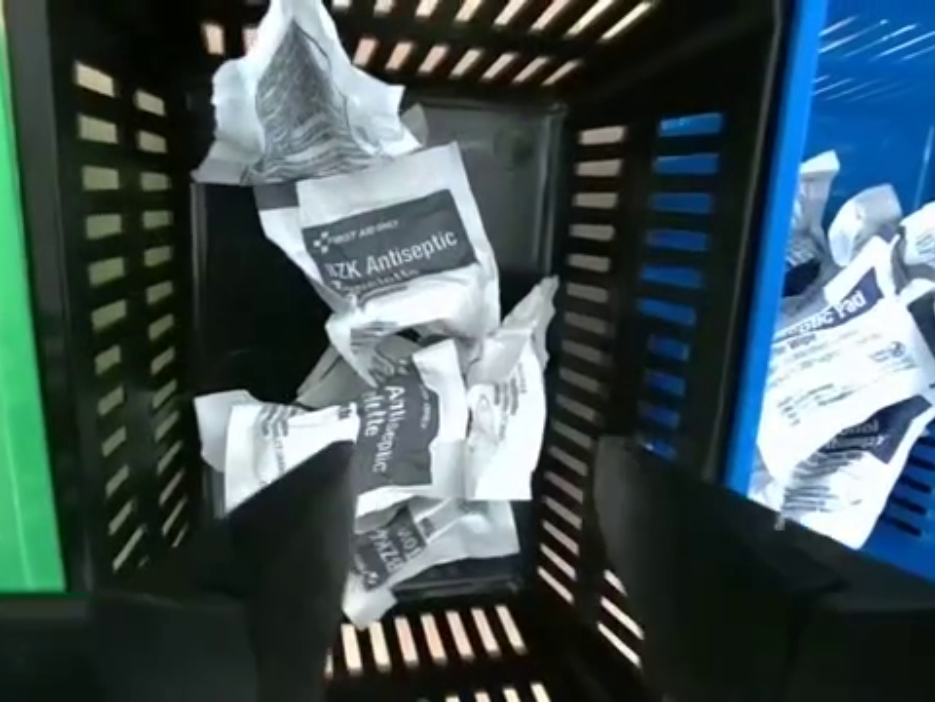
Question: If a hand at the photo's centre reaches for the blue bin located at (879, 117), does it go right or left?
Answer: right

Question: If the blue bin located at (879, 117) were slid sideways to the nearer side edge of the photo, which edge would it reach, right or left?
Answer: right

